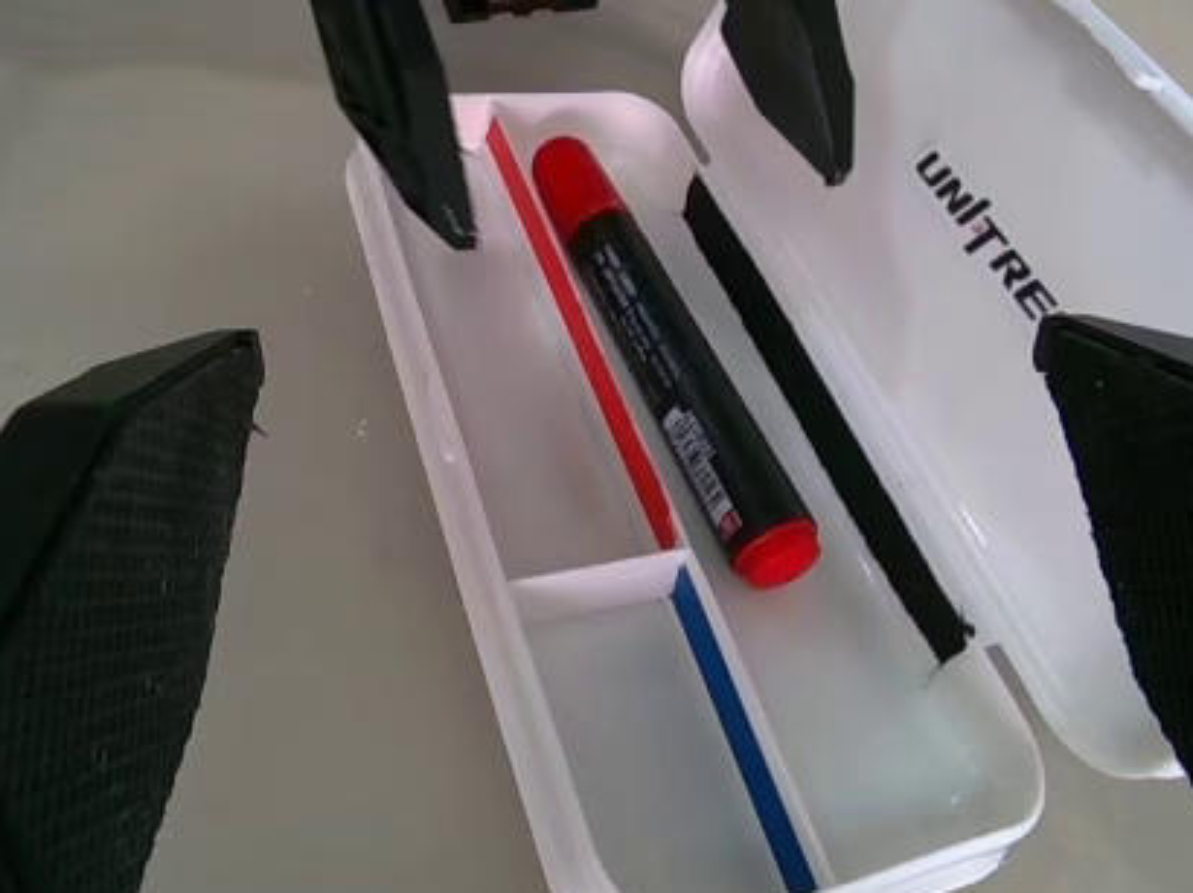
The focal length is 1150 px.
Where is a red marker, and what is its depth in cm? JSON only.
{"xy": [667, 350], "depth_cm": 24.5}
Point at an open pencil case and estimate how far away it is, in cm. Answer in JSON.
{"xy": [883, 879], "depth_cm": 17.5}
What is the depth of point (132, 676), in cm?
7.3
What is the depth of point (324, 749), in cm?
19.3
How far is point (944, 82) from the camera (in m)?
0.244
